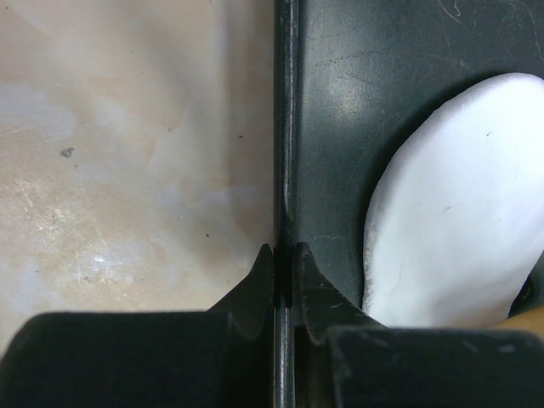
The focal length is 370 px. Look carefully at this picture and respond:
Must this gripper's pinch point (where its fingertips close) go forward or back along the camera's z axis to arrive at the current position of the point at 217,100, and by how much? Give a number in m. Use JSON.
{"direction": "back", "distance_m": 0.023}

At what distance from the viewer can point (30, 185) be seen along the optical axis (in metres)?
0.120

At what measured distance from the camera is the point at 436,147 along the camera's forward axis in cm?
14.6

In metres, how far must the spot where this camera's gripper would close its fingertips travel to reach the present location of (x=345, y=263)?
0.036

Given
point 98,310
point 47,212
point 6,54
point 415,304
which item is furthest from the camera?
point 415,304

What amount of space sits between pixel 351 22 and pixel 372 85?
0.024 meters

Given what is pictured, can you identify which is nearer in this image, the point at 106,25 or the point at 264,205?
the point at 106,25

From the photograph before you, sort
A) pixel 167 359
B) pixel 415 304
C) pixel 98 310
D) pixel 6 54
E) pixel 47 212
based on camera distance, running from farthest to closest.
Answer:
1. pixel 415 304
2. pixel 98 310
3. pixel 47 212
4. pixel 6 54
5. pixel 167 359

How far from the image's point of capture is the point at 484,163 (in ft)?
0.512

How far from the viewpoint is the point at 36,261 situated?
5.15 inches

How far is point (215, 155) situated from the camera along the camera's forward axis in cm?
13.3

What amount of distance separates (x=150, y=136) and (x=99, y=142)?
16 millimetres

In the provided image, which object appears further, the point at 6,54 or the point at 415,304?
the point at 415,304

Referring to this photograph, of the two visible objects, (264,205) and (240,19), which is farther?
(264,205)

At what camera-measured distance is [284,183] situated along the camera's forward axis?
139 mm

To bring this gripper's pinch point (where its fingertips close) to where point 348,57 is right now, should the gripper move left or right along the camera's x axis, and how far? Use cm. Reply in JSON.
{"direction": "right", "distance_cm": 2.2}

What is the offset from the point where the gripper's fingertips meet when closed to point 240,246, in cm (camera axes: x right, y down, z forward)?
(-1.9, -0.2, 0.2)

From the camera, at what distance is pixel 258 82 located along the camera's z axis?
0.417 feet

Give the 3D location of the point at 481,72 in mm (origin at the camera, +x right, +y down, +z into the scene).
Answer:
(88, -55, 150)

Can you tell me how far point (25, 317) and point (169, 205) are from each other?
0.068 meters

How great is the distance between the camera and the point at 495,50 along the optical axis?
14.8 centimetres

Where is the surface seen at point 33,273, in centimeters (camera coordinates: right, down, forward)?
(-8.4, 2.4, 13.2)

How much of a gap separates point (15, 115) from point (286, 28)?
8.8 cm

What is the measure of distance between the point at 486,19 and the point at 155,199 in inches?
5.76

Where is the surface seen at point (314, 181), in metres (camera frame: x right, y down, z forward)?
(0.017, -0.009, 0.148)

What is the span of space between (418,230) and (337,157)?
2.04 inches

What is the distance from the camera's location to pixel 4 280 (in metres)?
0.130
